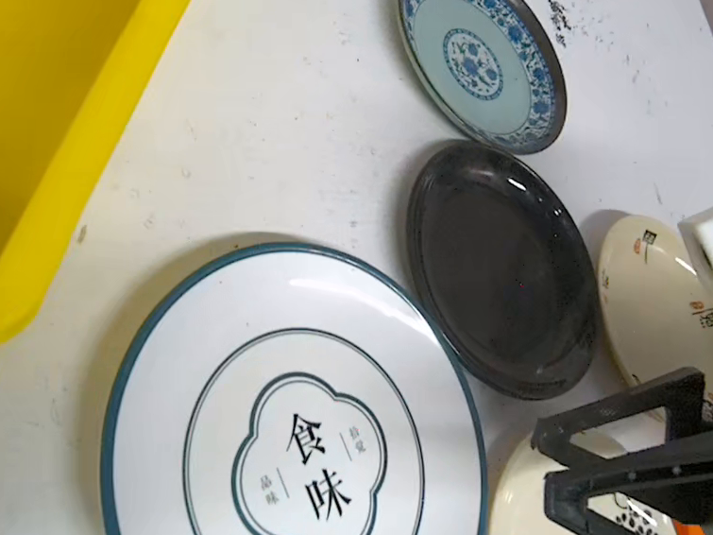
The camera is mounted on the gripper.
Does the spot at (689, 474) appear closer to the camera than the spot at (543, 120) in this picture? Write 1 for yes and 0 for no. 1
What depth would a depth sensor at the camera report for the spot at (216, 79) in inches? Answer in a sentence. The range from the camera to the spot at (216, 79) is 13 inches.
I want to know how far the spot at (186, 155) is from the camera. Answer in inches. Answer in a sentence. Seen from the camera, the spot at (186, 155) lies at a depth of 12 inches.
Please tell me the depth of the spot at (283, 58) as seen from the camera. Answer in inches. Answer in a sentence. In camera coordinates, the spot at (283, 58) has a depth of 14 inches.
From where this photo was taken, how far away is the spot at (405, 405) in inches? Answer in a sentence. The distance between the lens and the spot at (405, 405) is 13 inches.
From this vantage point, how far off is the spot at (366, 219) in inches? Answer in a sentence. Measured from the camera, the spot at (366, 219) is 14 inches away.
